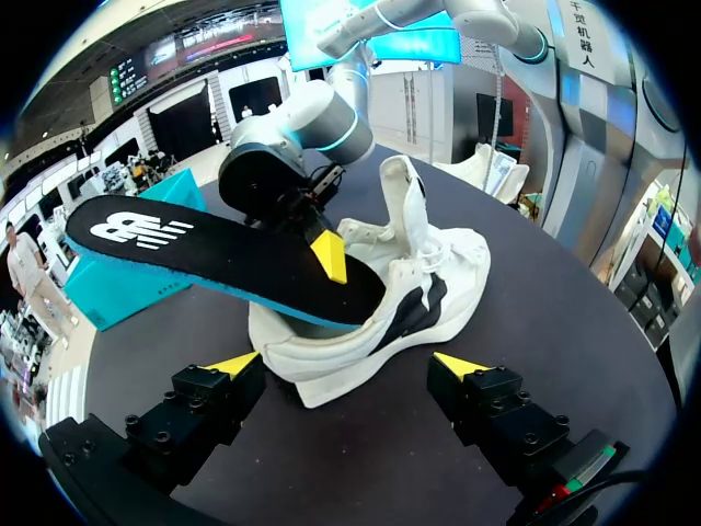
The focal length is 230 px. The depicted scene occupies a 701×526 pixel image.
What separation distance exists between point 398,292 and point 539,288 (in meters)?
0.26

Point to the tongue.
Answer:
(411, 203)

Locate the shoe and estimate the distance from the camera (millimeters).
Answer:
(375, 320), 157 millimeters

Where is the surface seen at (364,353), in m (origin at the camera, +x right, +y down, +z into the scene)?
(0.012, 0.065, 0.169)

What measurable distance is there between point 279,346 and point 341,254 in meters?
0.09

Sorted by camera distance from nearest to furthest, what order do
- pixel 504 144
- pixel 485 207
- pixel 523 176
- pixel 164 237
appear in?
1. pixel 164 237
2. pixel 485 207
3. pixel 523 176
4. pixel 504 144

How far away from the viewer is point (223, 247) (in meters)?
0.11

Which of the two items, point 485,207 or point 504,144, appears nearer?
point 485,207

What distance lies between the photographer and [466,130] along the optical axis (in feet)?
4.87

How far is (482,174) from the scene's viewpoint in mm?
1241

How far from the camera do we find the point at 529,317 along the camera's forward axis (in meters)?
0.22

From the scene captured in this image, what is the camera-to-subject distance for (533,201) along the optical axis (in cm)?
158.2

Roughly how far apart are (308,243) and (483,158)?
5.180 feet

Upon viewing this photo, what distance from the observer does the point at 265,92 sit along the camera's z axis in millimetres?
4581

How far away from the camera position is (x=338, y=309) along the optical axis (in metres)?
0.14

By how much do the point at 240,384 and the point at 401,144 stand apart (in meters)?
4.08

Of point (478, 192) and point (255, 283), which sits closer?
point (255, 283)

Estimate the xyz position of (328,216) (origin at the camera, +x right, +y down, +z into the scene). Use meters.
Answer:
(-0.039, -0.099, 0.433)

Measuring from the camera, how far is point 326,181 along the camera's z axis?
21.6cm
